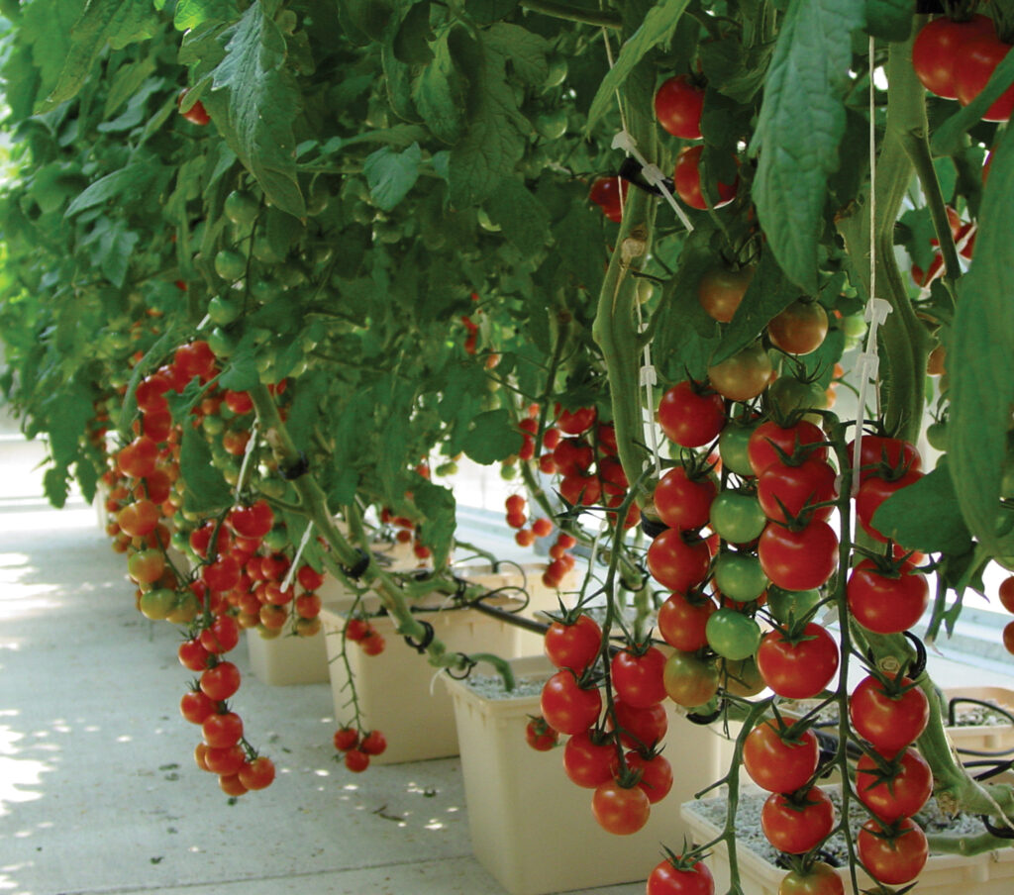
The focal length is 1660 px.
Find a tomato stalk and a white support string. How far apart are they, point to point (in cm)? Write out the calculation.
Tomato stalk: pixel (887, 272), depth ≈ 78.0 cm
White support string: pixel (872, 308), depth ≈ 72.8 cm
Difference in the image plane ≈ 2.8 cm
Depth difference = 78.0 − 72.8 = 5.2 cm
Distance = √(difference in the image plane² + depth difference²) = √(2.8² + 5.2²) = 5.9 cm
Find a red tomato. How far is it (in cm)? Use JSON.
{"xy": [798, 662], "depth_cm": 72.4}
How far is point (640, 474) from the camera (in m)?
0.942
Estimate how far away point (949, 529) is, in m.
0.654
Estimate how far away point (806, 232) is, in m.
0.561
